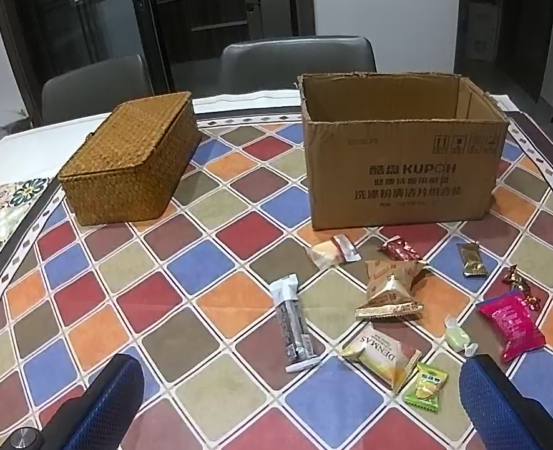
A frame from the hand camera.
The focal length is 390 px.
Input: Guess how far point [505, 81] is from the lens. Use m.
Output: 2.713
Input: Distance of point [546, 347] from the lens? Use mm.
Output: 308
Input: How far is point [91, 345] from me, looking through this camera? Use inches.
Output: 15.1
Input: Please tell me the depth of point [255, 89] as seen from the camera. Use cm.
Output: 87.8
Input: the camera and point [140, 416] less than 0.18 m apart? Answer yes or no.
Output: No.
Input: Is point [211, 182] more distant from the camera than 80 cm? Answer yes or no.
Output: No.
